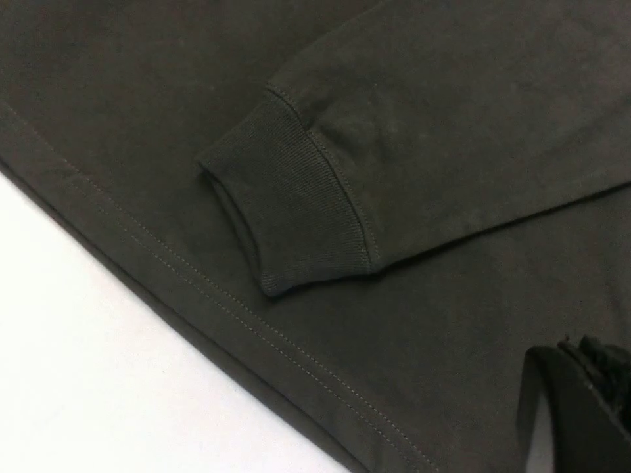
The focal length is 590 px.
How much distance separates the camera from the surface at column 565, row 238? Answer: 280 millimetres
Find the depth of the surface at column 90, row 373. Answer: 289 millimetres
At what distance from the camera does the surface at column 470, row 110 appear? Answer: 295 millimetres
For this image, determine the depth of the surface at column 227, row 270. Answer: 291 millimetres
Could you work out the distance between the surface at column 565, row 238 and the surface at column 90, row 373? Answer: 236 millimetres
Would you say the surface at column 571, row 74 sits under 130 millimetres away from the camera? (Y/N) Answer: N
